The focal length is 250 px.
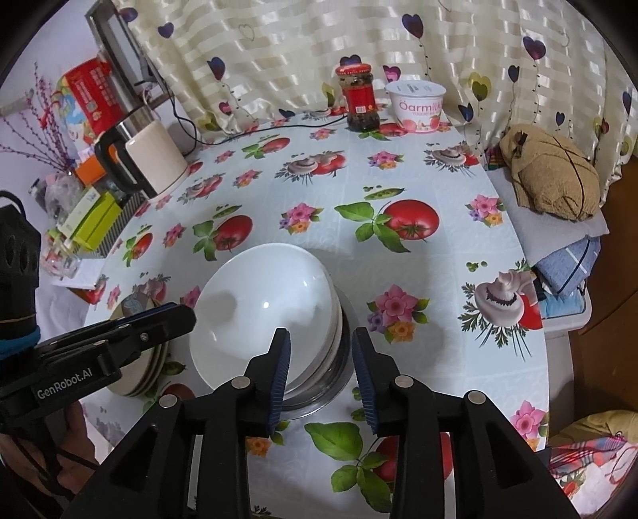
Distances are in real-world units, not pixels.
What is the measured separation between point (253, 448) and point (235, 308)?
133 millimetres

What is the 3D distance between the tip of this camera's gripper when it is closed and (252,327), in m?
0.07

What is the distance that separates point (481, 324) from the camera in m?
0.18

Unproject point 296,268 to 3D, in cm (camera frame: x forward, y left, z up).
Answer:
(16.7, 1.5, 0.2)

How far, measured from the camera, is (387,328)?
0.21 m

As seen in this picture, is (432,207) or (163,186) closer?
(432,207)

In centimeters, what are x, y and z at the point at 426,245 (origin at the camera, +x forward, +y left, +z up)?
(24.5, -11.6, 2.8)

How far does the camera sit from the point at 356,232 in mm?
279

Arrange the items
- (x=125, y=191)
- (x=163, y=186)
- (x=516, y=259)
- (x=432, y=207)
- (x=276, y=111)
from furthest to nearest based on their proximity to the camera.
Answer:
1. (x=276, y=111)
2. (x=163, y=186)
3. (x=125, y=191)
4. (x=432, y=207)
5. (x=516, y=259)

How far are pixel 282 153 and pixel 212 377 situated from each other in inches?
16.74

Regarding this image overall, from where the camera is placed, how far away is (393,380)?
7.6 cm

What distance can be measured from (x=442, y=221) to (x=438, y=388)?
184 mm

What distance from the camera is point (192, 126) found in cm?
54.0

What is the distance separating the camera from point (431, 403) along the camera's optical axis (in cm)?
6.4

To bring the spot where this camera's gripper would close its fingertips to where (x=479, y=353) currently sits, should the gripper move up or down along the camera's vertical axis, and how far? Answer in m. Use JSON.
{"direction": "down", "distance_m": 0.035}

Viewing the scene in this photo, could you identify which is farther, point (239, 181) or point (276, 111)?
point (276, 111)

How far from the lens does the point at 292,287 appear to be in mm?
170

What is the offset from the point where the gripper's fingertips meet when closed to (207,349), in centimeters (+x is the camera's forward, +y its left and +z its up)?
(2.5, 8.0, -1.8)

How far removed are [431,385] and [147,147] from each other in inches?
25.38

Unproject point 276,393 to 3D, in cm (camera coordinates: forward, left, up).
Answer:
(7.7, 1.5, -4.3)

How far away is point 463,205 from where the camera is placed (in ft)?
0.86

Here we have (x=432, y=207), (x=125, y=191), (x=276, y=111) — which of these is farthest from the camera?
(x=276, y=111)

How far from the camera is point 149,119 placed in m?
0.38

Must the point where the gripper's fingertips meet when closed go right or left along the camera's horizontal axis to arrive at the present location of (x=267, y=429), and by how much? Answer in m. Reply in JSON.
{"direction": "left", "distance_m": 0.017}

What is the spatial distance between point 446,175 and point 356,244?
0.18 metres

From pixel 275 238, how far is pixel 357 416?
0.23 metres

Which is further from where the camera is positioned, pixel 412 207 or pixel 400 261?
pixel 412 207
